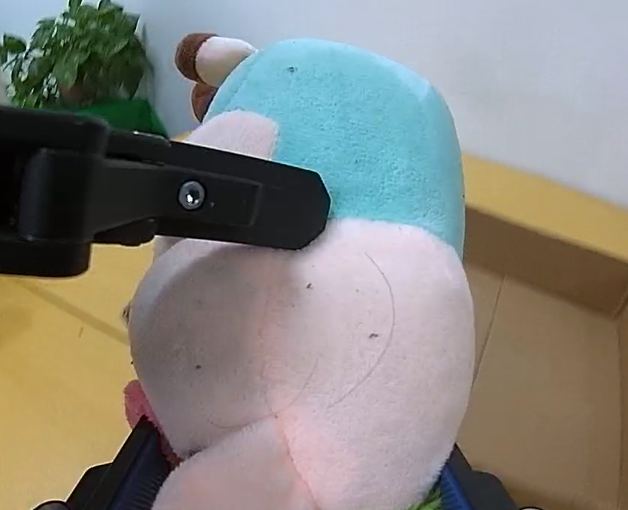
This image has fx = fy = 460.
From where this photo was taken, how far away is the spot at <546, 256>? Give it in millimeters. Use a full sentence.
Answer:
The camera sees the spot at <546, 256> at a depth of 503 mm.
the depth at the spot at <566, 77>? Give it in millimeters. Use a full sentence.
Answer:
The distance between the lens and the spot at <566, 77> is 779 mm.
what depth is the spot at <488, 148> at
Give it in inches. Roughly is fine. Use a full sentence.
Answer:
The spot at <488, 148> appears at a camera distance of 37 in.
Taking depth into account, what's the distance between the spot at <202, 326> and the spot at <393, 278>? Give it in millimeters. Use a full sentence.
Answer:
The distance of the spot at <202, 326> from the spot at <393, 278> is about 42 mm.
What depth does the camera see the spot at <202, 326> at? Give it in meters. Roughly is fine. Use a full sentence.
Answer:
Looking through the camera, the spot at <202, 326> is about 0.10 m away.
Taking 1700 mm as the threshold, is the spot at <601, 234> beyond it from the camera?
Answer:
No.
